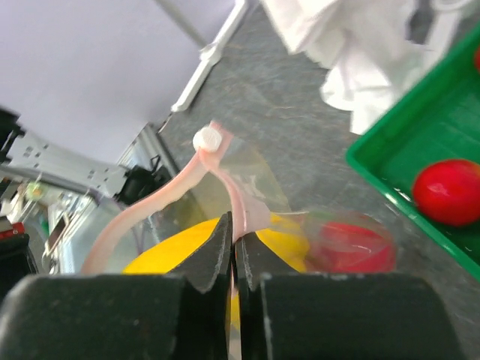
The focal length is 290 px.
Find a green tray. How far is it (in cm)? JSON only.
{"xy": [432, 127], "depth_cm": 40.7}
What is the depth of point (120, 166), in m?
0.589
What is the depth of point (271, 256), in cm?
9.2
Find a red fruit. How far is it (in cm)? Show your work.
Location: (447, 187)
Edges: (446, 160), (446, 223)
Size in pixels = 223 − 160 = 63 px
Actual size ≈ 7.1 cm
Distance from the camera = focal length × actual size ÷ size in pixels = 290 × 7.1 ÷ 63 = 32.7 cm
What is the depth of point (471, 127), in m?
0.378
